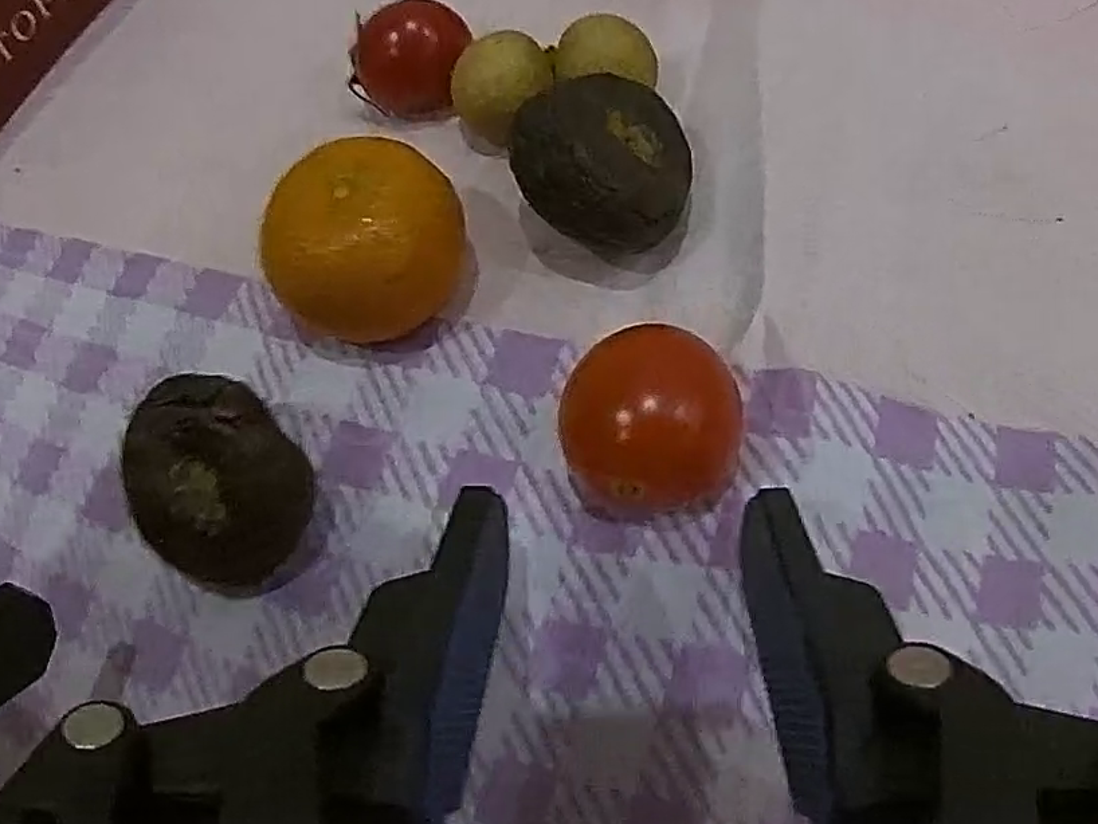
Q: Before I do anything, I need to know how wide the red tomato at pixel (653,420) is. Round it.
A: 0.03m.
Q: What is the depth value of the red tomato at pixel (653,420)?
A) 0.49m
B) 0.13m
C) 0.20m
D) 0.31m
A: B
